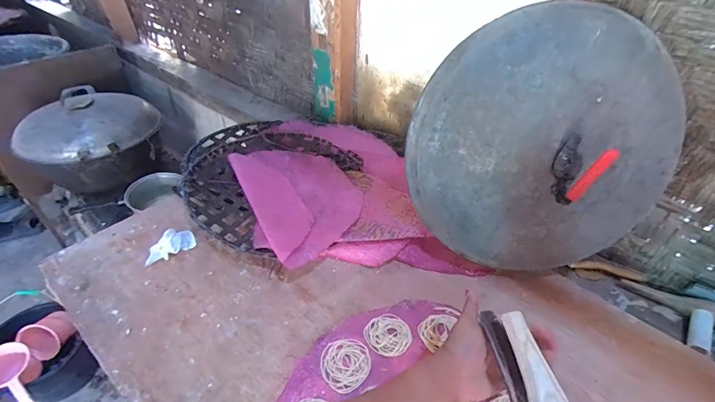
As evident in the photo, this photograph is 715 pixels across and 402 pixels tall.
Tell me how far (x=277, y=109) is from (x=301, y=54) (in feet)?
1.02

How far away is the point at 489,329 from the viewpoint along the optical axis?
1.399ft

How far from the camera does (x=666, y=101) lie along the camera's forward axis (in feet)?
1.72

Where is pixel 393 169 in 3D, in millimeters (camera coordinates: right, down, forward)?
(88, -77, 861)

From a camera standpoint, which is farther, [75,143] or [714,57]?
[75,143]

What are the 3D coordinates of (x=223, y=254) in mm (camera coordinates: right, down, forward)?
(-256, 102, 673)

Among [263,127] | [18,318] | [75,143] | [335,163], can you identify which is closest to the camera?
[335,163]

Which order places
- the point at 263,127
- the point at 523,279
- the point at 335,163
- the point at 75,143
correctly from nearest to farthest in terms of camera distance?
the point at 523,279 → the point at 335,163 → the point at 263,127 → the point at 75,143

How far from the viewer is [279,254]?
611mm

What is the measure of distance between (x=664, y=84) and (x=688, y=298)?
47.1 centimetres

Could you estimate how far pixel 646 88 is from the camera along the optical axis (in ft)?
1.69

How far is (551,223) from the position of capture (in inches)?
22.52

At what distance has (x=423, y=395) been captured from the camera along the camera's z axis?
38.0cm

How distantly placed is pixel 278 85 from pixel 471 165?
0.96m

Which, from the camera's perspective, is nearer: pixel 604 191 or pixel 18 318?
pixel 604 191

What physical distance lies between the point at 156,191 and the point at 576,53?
1311 millimetres

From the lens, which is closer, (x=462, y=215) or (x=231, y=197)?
(x=462, y=215)

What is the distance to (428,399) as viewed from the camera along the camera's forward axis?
383mm

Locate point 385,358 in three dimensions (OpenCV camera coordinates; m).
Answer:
(0.044, 0.241, 0.540)

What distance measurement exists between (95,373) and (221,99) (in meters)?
1.24

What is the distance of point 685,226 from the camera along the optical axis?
677 millimetres

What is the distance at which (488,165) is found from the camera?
0.55 meters

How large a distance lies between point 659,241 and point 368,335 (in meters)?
0.63
